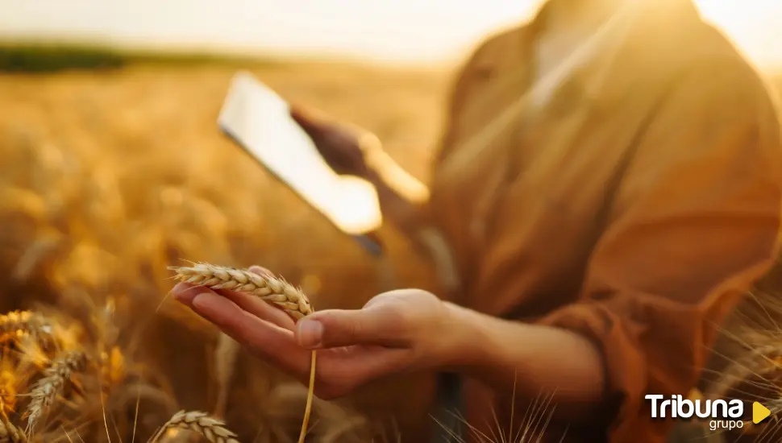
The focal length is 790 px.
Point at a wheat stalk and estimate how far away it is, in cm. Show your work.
Position in the image: (248, 286)
Edges: (169, 268), (311, 307)
Span in the image = √((311 − 169)² + (307 − 268)²) = 147 px
True span ≈ 8.8 cm
Distance from the camera = focal length × true span / span in the image = 790 × 8.8 / 147 = 47.3 cm
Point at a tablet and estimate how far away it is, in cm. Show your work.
Position in the image: (298, 159)
Edges: (229, 91), (379, 244)
Span in the image = √((379 − 229)² + (244 − 91)²) = 214 px
True span ≈ 22.3 cm
Distance from the camera = focal length × true span / span in the image = 790 × 22.3 / 214 = 82.3 cm
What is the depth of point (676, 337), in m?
0.589
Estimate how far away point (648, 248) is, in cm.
59.7
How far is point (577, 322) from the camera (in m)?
0.609
